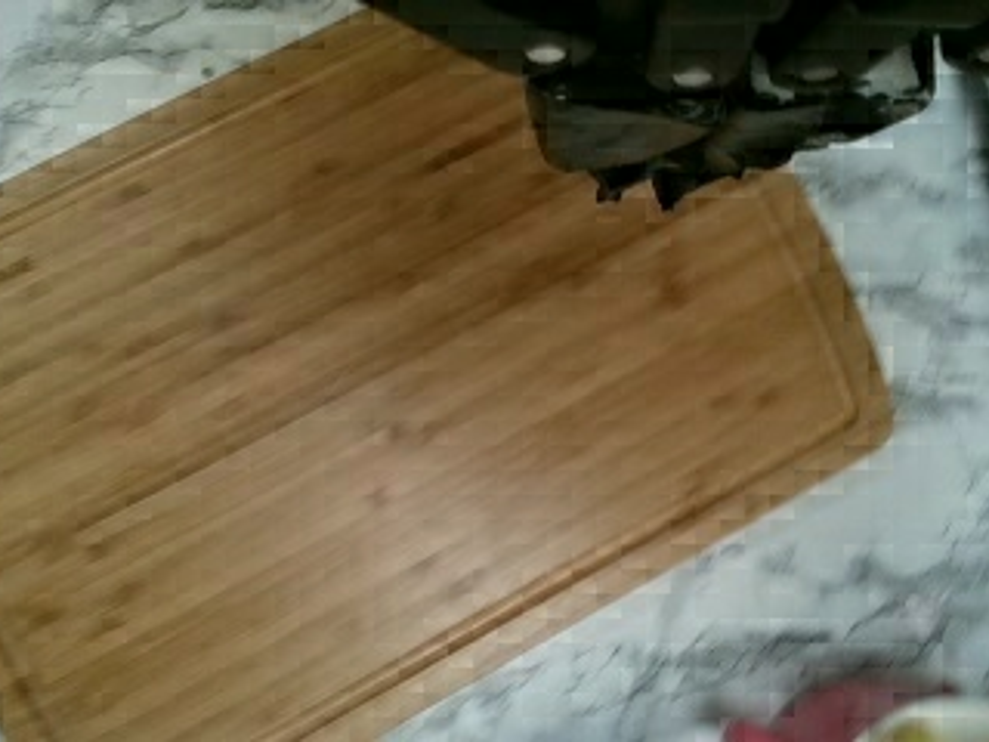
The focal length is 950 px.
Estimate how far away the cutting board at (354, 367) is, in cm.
43.8
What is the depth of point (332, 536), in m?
0.419
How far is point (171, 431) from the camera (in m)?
0.423
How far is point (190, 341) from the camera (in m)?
0.430
